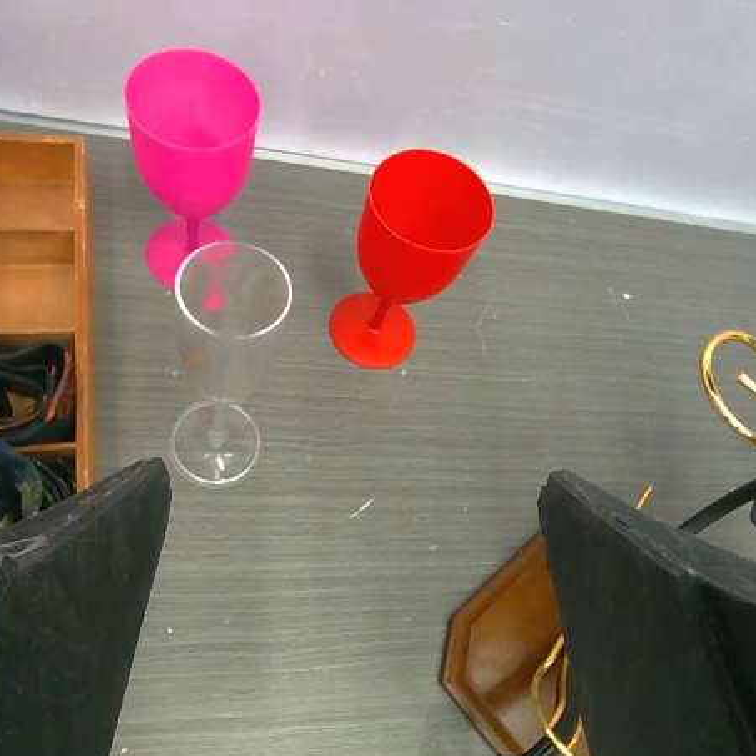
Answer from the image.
the pink goblet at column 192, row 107 distance (gripper tips):
387 mm
